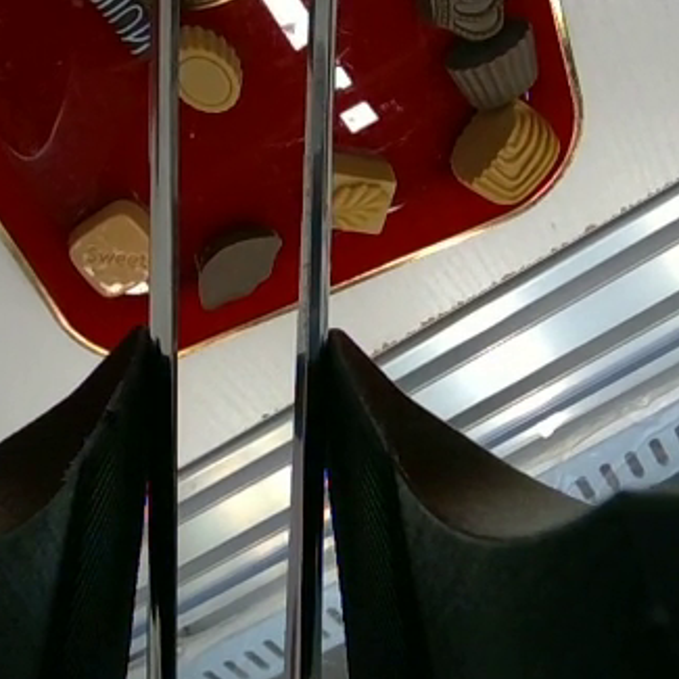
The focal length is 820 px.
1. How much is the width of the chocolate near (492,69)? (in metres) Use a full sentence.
Side to side, the width of the chocolate near (492,69) is about 0.02 m.
